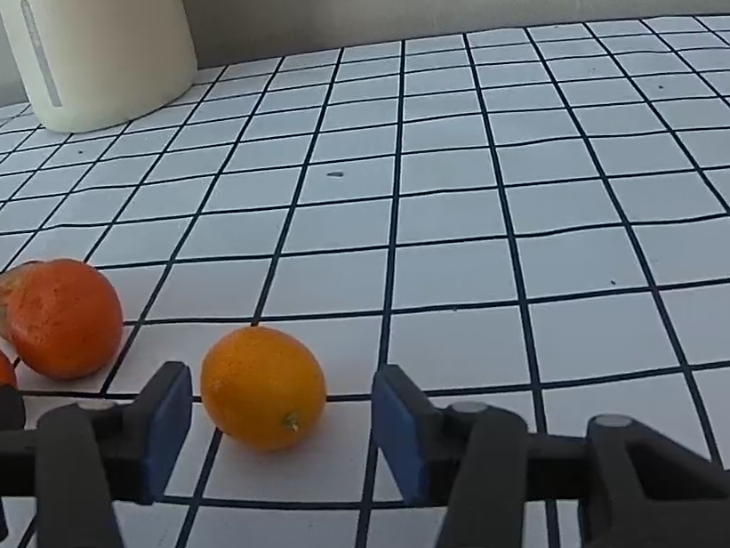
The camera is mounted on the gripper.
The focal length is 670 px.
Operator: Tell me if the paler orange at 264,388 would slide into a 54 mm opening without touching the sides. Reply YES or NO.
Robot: YES
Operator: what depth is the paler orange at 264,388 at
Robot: About 170 mm
